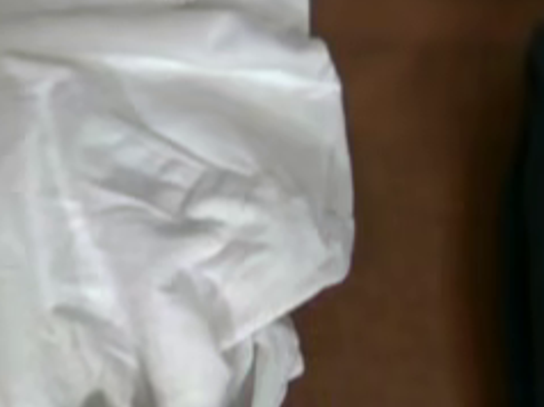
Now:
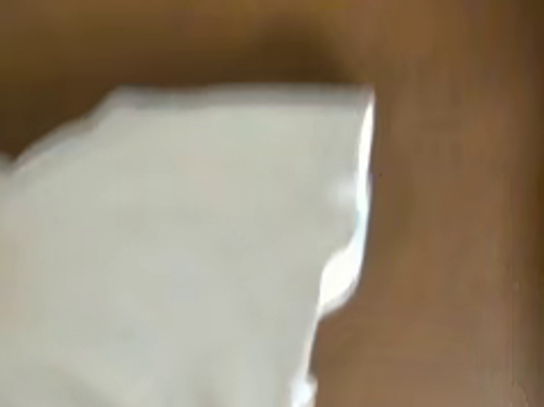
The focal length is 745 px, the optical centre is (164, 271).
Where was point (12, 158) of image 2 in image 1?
hidden
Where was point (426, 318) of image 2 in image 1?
[388, 320]
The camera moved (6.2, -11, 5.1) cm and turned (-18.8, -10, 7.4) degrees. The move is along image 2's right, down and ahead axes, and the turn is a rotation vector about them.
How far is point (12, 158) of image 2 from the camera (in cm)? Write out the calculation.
In image 1: hidden, so can't triangulate
Depth by eye ≈ 26.2 cm
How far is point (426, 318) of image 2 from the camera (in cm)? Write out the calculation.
In image 1: (388, 320)
Lens distortion: small
Without the rotation = (388, 320) rotated by (18.8, 10, -7.4) degrees = (541, 22)
Disparity in y = 22 - 318 = -296 px
Pixels from centre = 22 - 271 = -249 px
Depth = (focal length · move down - pixels from centre · move ahead) / disparity = (745 · (-11) - (-249) · 5.1) / (-296) = (-8195 - (-1269.9)) / (-296) = -6925.1 / (-296) = 23.4 cm
